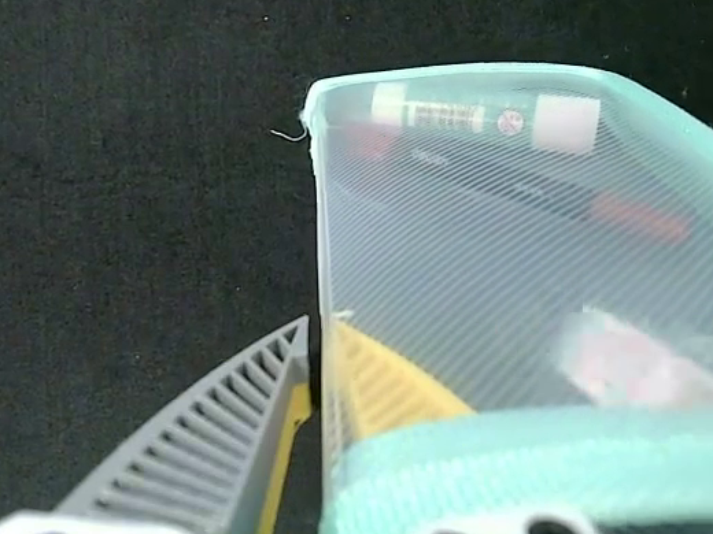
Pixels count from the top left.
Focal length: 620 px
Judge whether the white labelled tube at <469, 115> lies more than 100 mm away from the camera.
Yes.
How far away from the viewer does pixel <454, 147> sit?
236 mm.
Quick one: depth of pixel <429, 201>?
232 mm.
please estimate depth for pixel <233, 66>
263 mm.
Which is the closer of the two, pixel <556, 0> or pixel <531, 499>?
Pixel <531, 499>.
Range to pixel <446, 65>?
250 mm.
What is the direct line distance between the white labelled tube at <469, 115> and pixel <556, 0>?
64 mm.
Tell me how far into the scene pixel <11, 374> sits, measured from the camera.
274 mm.
